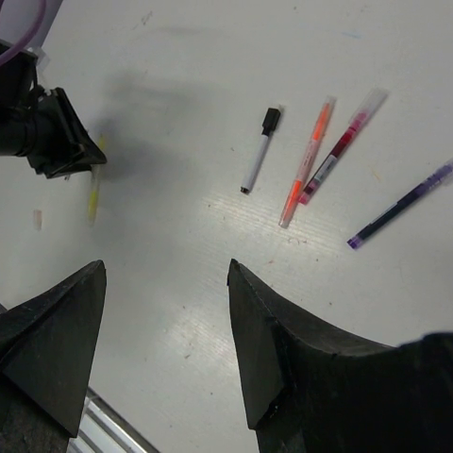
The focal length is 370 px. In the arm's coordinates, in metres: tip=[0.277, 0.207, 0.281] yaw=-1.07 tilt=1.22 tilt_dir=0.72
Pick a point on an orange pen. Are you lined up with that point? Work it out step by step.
Orange pen: pixel (323, 122)
Going straight down, the gripper lands at: (313, 309)
Offset right in the picture ≈ 0.031 m
Offset up in the picture ≈ 0.198 m
Picture right, in the arm's axes = (cos(yaw), sin(yaw)) = (cos(-1.07), sin(-1.07)) = (0.480, -0.877)
Picture up, in the arm's axes = (-sin(yaw), cos(yaw)) = (0.877, 0.480)
Move = offset right × picture right + offset up × picture up = 0.031 × (0.480, -0.877) + 0.198 × (0.877, 0.480) = (0.189, 0.068) m
New position = tip + move = (0.277, 0.207) + (0.189, 0.068) = (0.466, 0.275) m
Length of the move = √(0.189² + 0.068²) = 0.201 m
Lined up (within 0.02 m)? 0.201 ≥ 0.02, so no
